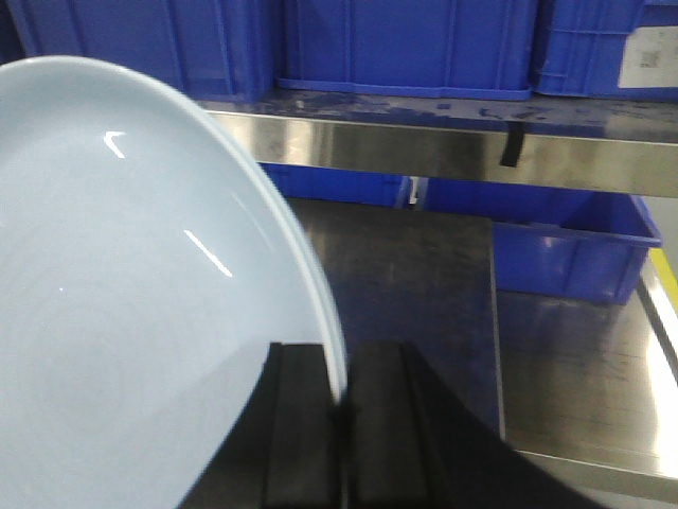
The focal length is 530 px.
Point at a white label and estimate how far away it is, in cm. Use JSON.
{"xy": [648, 55], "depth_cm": 66.4}
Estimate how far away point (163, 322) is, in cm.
15.5
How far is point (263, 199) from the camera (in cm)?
12.8
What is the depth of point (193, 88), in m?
0.69
